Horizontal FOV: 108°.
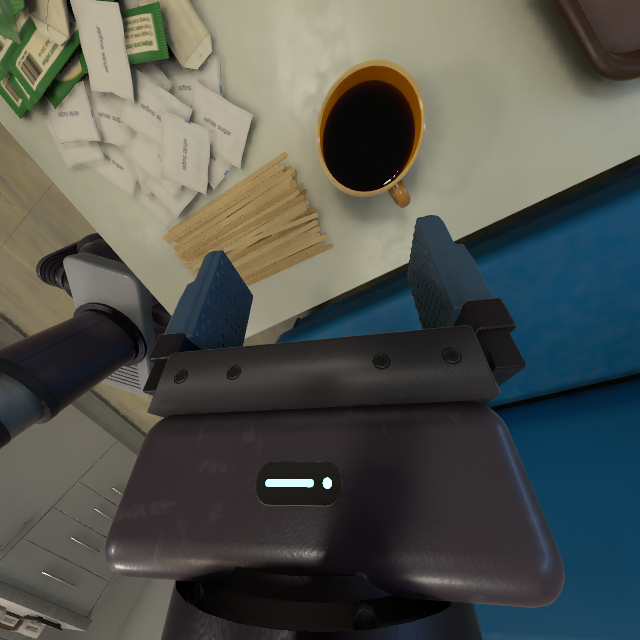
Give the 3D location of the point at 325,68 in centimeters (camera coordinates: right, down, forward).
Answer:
(0.5, -23.7, 21.9)

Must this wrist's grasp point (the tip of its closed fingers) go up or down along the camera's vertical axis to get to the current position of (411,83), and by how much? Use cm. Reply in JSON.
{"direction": "up", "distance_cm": 13.9}

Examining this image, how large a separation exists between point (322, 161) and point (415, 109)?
3.27 inches

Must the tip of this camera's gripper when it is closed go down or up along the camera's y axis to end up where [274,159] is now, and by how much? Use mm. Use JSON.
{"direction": "up", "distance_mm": 147}

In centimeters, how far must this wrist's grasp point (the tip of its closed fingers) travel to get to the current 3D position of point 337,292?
19.6

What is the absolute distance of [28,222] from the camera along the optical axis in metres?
1.173

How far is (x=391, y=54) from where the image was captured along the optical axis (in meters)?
0.209

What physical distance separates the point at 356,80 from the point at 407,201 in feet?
0.330

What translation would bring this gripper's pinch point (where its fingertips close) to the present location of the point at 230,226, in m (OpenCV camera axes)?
(-0.114, -0.087, 0.166)

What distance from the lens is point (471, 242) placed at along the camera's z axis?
2.770ft

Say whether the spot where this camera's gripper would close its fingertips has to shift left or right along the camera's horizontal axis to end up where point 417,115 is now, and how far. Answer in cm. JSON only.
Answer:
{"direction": "right", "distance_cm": 7.8}

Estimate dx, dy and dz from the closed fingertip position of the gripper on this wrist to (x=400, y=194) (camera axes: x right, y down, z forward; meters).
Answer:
(0.071, -0.080, 0.078)

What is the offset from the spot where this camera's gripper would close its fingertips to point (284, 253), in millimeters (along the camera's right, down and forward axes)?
(-47, -56, 176)

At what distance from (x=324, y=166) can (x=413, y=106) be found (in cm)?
8.4

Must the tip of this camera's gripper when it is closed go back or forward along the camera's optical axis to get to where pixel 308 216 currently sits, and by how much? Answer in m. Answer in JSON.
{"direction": "forward", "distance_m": 0.147}

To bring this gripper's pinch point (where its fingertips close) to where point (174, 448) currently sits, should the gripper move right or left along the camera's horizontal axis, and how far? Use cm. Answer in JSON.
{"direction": "left", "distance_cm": 3.8}

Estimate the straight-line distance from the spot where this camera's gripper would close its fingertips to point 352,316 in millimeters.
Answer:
627

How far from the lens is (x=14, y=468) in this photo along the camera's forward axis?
4.311 feet

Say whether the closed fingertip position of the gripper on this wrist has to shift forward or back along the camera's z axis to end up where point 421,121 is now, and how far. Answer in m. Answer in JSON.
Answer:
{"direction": "forward", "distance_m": 0.048}

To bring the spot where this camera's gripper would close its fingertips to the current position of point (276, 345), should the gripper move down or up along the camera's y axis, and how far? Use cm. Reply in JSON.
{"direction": "down", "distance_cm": 3.9}
